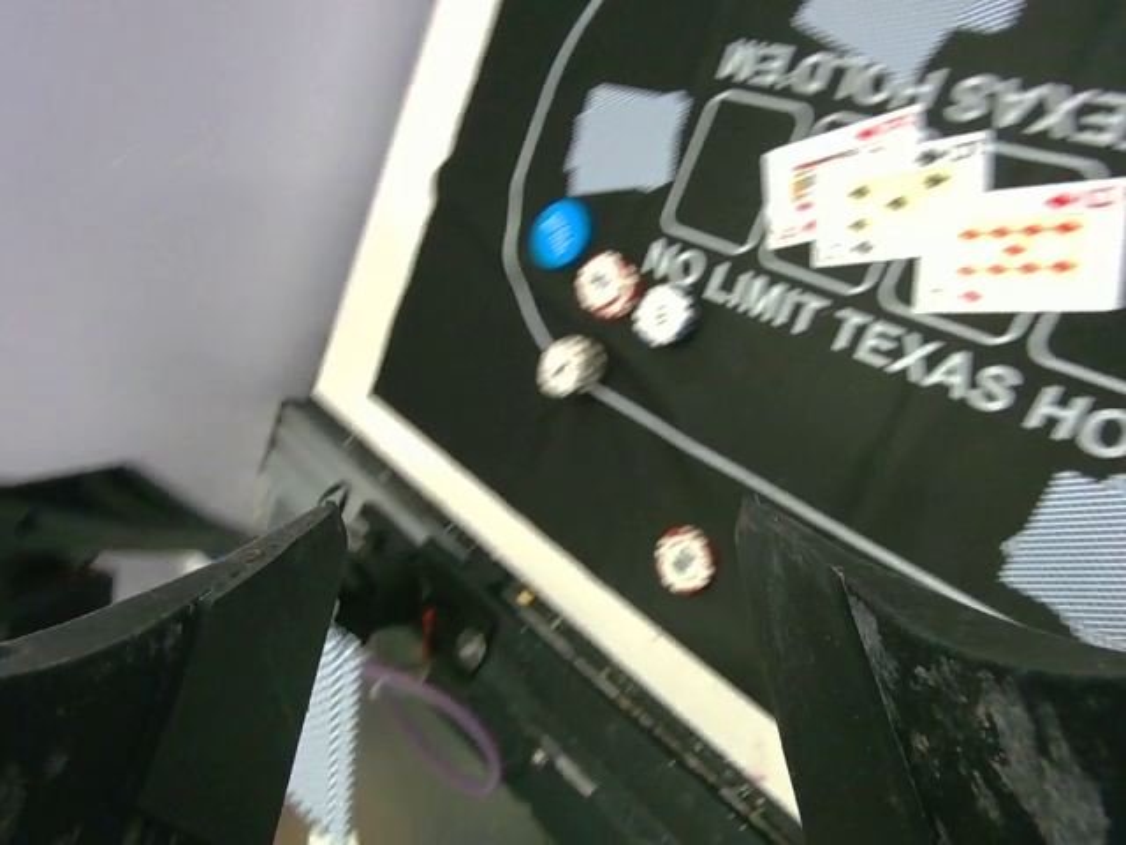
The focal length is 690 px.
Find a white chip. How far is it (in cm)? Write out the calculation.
Location: (681, 555)
Edge pixels: (685, 527), (685, 592)
Span in pixels = 592 − 527 = 65 px
True span ≈ 4.2 cm
Distance = focal length × true span / span in pixels = 690 × 4.2 / 65 = 44.6 cm
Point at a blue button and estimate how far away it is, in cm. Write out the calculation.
Location: (560, 229)
Edge pixels: (560, 201), (560, 266)
Span in pixels = 266 − 201 = 65 px
True span ≈ 5.0 cm
Distance = focal length × true span / span in pixels = 690 × 5.0 / 65 = 53.1 cm
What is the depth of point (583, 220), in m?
0.516
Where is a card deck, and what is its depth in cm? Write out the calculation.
Location: (1038, 247)
Edge pixels: (1019, 189), (1021, 312)
Span in pixels = √((1021 − 1019)² + (312 − 189)²) = 123 px
True span ≈ 6.3 cm
Distance = focal length × true span / span in pixels = 690 × 6.3 / 123 = 35.3 cm
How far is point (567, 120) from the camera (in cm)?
53.4
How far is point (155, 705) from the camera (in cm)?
8.1
